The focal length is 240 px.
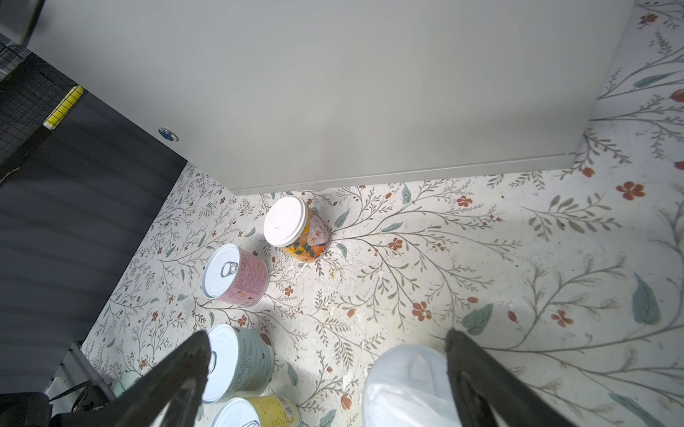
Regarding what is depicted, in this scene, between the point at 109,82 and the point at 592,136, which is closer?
the point at 592,136

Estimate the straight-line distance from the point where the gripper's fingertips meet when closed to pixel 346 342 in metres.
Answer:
0.201

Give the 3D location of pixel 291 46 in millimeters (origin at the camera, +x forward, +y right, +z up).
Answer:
(201, -32, 127)

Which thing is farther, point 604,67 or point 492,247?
point 492,247

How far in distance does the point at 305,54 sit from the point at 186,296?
1.471ft

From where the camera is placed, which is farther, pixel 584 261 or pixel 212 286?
pixel 212 286

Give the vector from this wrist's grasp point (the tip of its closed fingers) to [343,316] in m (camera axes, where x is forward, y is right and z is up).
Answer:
(0.192, 0.018, -0.071)

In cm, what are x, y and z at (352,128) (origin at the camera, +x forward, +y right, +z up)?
(26.8, 2.5, 8.3)

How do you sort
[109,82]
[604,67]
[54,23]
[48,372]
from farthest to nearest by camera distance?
[48,372] → [109,82] → [54,23] → [604,67]

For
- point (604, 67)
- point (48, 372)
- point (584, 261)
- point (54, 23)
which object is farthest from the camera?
point (48, 372)

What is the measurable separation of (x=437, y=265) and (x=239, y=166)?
0.334 m

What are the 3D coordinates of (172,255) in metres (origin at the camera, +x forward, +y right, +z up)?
(0.543, -0.355, -0.101)

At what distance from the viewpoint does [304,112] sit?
0.865ft

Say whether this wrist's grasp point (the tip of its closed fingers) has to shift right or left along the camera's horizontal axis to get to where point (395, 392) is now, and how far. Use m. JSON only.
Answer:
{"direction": "right", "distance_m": 0.044}

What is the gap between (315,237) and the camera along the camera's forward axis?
318 millimetres

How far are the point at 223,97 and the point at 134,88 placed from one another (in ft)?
0.413

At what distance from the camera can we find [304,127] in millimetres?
285

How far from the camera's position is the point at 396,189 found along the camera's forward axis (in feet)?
1.081

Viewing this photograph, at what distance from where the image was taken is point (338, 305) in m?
0.296

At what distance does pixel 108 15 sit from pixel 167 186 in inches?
24.91

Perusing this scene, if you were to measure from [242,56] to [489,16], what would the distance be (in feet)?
0.643

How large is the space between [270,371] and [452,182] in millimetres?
314

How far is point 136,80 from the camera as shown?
284 mm

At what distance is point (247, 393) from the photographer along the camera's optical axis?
27.5 cm

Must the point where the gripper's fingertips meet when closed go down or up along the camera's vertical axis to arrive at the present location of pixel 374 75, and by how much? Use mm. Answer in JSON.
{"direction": "up", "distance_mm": 157}

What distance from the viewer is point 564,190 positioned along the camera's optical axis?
23.3 cm

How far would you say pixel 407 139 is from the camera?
0.261 metres
